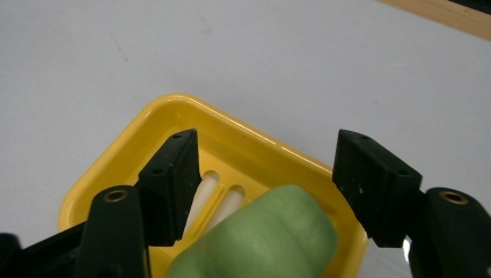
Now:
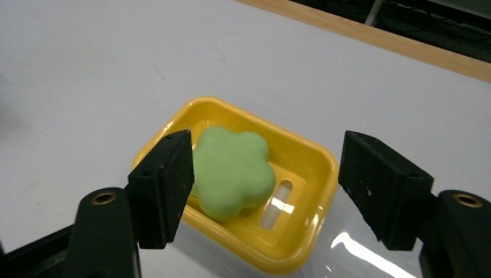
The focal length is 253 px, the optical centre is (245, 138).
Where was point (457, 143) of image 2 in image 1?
out of view
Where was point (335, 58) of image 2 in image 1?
[355, 30]
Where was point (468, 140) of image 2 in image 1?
out of view
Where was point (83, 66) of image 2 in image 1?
[16, 40]
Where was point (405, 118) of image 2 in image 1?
[448, 116]
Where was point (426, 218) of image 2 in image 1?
on the gripper
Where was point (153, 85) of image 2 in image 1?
[111, 68]
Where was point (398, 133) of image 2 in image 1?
[439, 138]
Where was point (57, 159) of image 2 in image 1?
out of view
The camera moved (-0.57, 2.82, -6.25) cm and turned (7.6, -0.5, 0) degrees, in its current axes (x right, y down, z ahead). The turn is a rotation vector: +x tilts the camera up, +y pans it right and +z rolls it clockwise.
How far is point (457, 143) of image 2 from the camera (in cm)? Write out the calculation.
Same point in image 1: out of view, so can't triangulate
Depth by eye: about 23.3 cm
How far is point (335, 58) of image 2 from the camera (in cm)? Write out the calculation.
Same point in image 1: (355, 30)
Lens distortion: small
Without the rotation = (355, 30) rotated by (-7.6, 0.5, 0) degrees = (353, 67)
Shift in x = 353 - 335 = 18 px
Pixels from centre = 353 - 245 = 108 px
Depth = (focal length * move right - pixels from centre * move ahead) / shift = (253 * (-0.57) - 108 * (-6.25)) / 18 = (-144.21 - (-675)) / 18 = 530.79 / 18 = 29.5 cm
